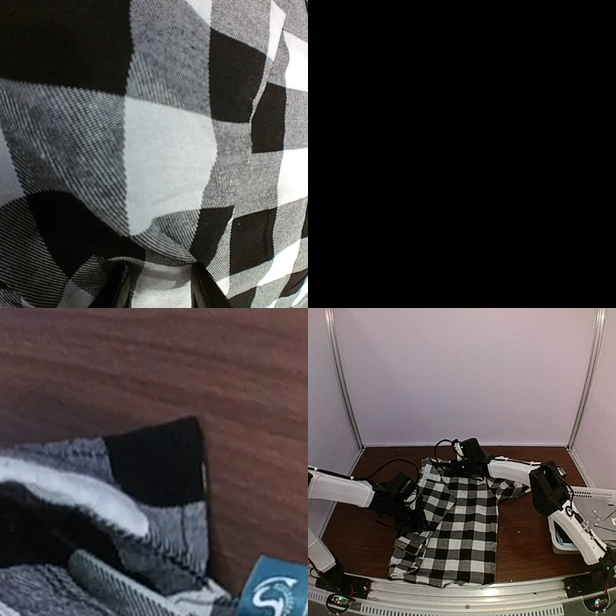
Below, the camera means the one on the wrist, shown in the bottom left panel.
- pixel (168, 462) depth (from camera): 16 centimeters
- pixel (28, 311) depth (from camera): 25 centimeters
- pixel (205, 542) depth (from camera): 14 centimeters
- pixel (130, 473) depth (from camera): 16 centimeters
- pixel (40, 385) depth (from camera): 21 centimeters
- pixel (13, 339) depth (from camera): 24 centimeters
